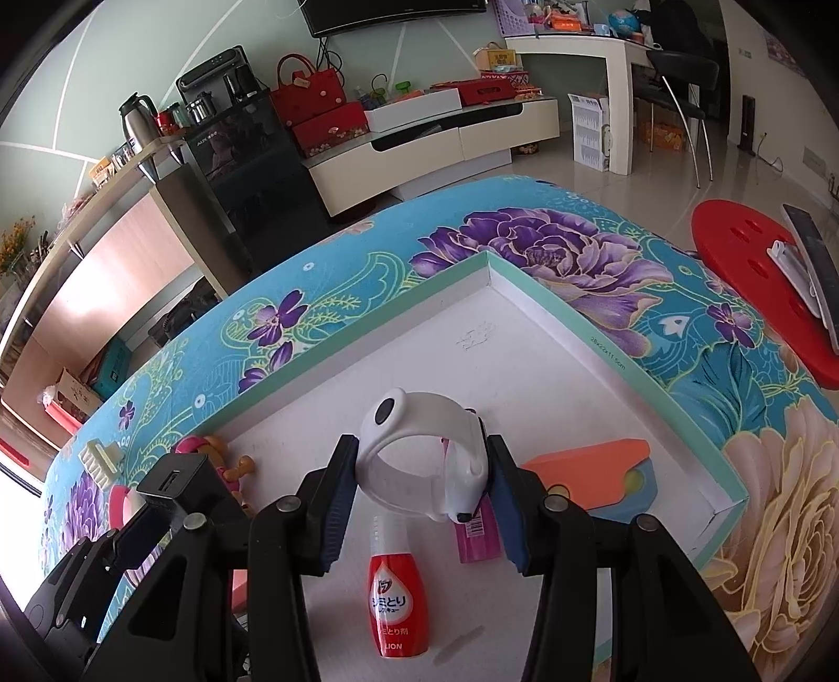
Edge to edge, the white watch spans 1.6 in.
